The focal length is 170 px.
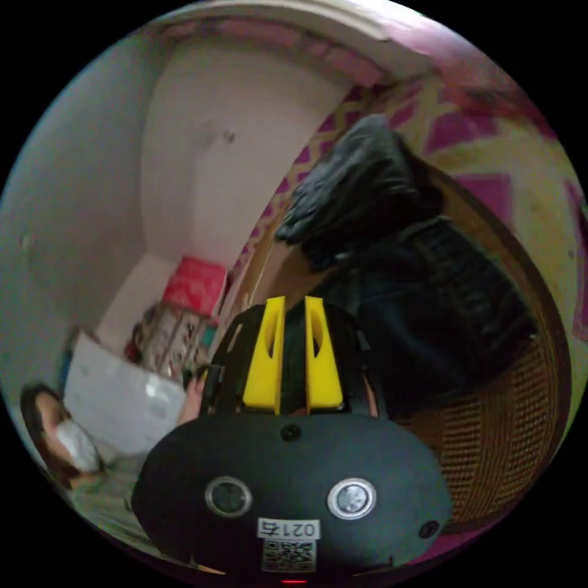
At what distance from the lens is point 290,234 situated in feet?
1.47

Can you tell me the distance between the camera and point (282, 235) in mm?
472
